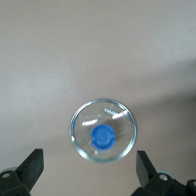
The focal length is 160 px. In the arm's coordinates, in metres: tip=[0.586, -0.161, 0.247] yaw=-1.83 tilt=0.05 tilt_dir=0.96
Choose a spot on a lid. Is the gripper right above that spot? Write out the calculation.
Lid: at (102, 131)
Spot straight below the gripper: (100, 116)
Offset right in the picture ≈ 0.007 m
Offset up in the picture ≈ -0.026 m
Picture right, in the arm's axes = (cos(yaw), sin(yaw)) = (cos(-1.83), sin(-1.83)) = (-0.256, -0.967)
Picture up, in the arm's axes = (-sin(yaw), cos(yaw)) = (0.967, -0.256)
Move = offset right × picture right + offset up × picture up = 0.007 × (-0.256, -0.967) + (-0.026) × (0.967, -0.256) = (-0.027, 0.000) m
New position = tip + move = (0.586, -0.161) + (-0.027, 0.000) = (0.559, -0.161) m
Distance to move = √((-0.027)² + 0.000²) = 0.027 m
Lined up (within 0.02 m)? 0.027 ≥ 0.02, so no
